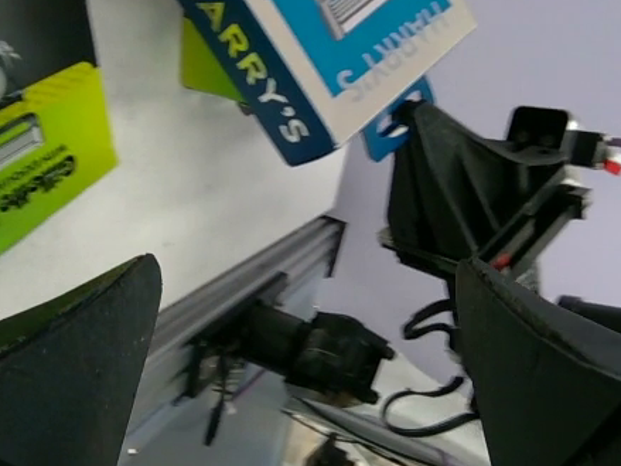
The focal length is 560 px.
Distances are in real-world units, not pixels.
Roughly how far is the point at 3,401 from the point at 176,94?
29.9 centimetres

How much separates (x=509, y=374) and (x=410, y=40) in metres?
0.160

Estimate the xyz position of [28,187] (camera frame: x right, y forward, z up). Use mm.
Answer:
(-100, 198, 16)

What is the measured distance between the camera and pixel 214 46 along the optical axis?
0.204 meters

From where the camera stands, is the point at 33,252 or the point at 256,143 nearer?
the point at 33,252

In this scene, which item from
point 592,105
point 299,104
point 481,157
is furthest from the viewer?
point 592,105

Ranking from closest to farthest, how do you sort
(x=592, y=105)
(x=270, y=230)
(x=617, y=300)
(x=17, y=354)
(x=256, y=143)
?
(x=17, y=354) → (x=256, y=143) → (x=270, y=230) → (x=592, y=105) → (x=617, y=300)

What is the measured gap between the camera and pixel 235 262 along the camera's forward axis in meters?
0.536

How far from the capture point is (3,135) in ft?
0.592

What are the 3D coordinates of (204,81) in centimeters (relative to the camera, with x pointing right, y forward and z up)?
(-6.7, 34.8, 9.6)

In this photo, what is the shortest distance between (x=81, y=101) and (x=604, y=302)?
753 mm

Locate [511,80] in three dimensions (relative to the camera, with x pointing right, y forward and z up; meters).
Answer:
(0.272, 0.733, 0.207)

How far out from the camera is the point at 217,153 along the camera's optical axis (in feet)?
1.414

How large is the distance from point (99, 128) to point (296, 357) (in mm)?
378

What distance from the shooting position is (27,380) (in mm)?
86

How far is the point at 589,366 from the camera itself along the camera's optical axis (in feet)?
0.249

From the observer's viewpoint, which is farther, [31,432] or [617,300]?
[617,300]

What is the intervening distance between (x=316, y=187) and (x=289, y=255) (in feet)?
0.302

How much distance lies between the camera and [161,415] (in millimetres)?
495

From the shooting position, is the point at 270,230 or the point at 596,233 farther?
the point at 596,233

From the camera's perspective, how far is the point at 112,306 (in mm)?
118

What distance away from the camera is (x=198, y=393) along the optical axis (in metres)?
0.537

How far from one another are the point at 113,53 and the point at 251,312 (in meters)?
0.346
